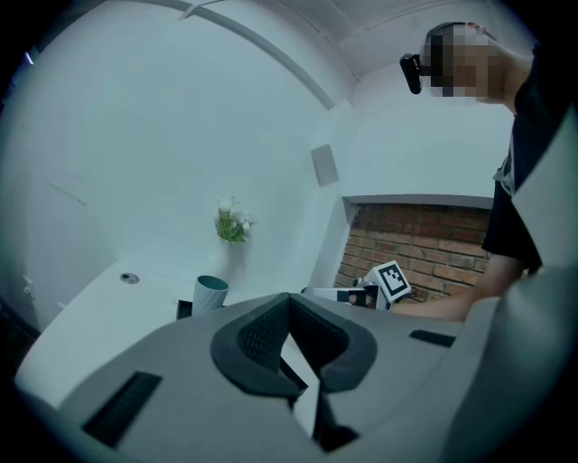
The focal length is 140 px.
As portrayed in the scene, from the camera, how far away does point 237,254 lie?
562mm

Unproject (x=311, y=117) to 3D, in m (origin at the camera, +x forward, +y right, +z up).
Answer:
(0.708, 0.139, 0.718)

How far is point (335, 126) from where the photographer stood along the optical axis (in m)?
0.654

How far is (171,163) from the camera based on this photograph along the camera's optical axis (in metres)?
0.362

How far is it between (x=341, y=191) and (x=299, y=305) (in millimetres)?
744

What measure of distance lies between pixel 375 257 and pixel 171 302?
849 millimetres

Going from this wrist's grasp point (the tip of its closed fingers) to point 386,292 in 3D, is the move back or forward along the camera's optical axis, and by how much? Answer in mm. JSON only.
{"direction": "forward", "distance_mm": 74}

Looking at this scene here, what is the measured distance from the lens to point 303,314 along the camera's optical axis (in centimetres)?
8.6

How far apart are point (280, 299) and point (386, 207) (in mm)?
788

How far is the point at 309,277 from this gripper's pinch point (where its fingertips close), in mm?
572

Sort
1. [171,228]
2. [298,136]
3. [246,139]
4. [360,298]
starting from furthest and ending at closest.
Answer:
[298,136] → [246,139] → [171,228] → [360,298]

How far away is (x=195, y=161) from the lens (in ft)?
1.355

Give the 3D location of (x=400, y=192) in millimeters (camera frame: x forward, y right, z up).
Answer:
(487, 487, 169)

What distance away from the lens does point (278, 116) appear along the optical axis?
1.910 feet

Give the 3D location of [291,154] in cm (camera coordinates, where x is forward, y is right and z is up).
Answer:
(66.0, 1.2, 40.3)

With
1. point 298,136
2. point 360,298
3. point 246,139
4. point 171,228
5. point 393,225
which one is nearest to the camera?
point 360,298

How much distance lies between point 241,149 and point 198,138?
0.179 m

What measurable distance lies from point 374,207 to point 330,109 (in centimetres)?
73.9

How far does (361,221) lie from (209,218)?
0.769 meters

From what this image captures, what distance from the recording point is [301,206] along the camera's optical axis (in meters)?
0.738

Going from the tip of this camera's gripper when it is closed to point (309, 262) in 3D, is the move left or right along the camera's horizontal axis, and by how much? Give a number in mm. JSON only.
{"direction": "right", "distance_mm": 95}

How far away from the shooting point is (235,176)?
51.3 centimetres

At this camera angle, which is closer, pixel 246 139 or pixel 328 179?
pixel 246 139

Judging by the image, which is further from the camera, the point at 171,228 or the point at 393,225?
the point at 393,225

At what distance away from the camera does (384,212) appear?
64.8 cm

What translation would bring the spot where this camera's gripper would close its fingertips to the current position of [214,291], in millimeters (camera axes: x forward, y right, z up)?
(140, -163, -74)

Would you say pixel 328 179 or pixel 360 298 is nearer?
pixel 360 298
